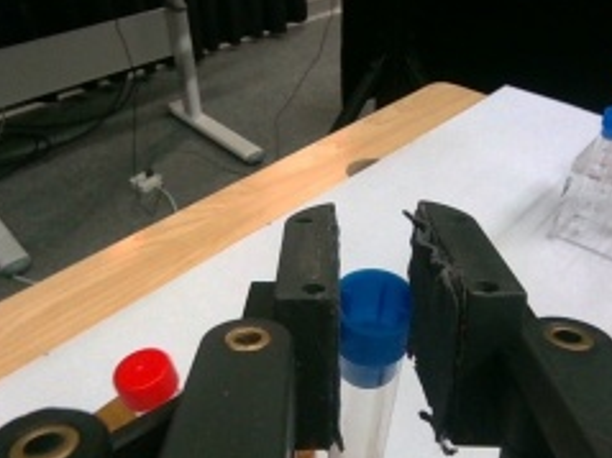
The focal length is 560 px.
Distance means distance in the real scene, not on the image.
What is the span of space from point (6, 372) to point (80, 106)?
192.1 centimetres

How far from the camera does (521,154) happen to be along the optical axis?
1.856 ft

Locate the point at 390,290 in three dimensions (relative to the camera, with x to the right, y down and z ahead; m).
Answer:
(0.014, 0.010, 0.093)

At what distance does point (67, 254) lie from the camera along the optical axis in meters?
1.446

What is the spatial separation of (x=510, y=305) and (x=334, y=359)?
0.99 inches

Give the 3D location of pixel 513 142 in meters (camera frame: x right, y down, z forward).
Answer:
(0.222, -0.093, 0.588)

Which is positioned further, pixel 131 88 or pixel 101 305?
pixel 131 88

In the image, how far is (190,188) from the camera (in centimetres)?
167.0

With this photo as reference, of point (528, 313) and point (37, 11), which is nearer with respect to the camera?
point (528, 313)

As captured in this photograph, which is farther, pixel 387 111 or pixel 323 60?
pixel 323 60

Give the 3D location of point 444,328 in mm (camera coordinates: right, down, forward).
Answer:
(20, 15, 80)

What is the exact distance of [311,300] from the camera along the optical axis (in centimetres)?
7.6

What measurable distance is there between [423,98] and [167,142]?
1334mm

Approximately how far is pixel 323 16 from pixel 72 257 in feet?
6.529

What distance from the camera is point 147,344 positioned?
38.1 cm

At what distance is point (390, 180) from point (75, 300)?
11.70 inches

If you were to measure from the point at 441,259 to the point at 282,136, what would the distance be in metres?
1.849

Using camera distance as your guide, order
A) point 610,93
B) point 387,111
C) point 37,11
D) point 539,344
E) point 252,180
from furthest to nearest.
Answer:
point 37,11
point 610,93
point 387,111
point 252,180
point 539,344

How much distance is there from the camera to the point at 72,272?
0.471 meters

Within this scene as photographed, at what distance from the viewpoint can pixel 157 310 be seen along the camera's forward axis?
0.405 metres

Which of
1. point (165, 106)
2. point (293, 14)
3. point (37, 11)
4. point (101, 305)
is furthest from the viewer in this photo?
point (293, 14)

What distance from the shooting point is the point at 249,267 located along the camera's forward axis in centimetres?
43.9

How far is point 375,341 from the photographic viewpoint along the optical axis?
88 millimetres
